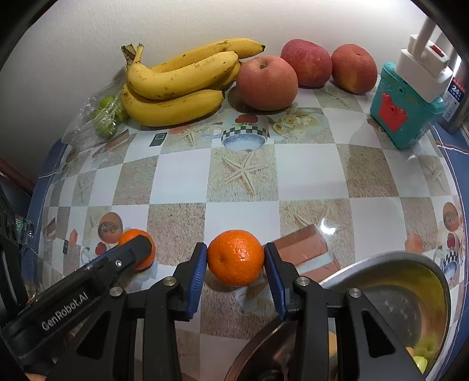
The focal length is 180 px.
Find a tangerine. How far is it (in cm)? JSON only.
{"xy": [235, 254], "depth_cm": 10.7}
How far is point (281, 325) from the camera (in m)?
0.093
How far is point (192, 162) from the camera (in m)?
0.188
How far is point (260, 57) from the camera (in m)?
0.155
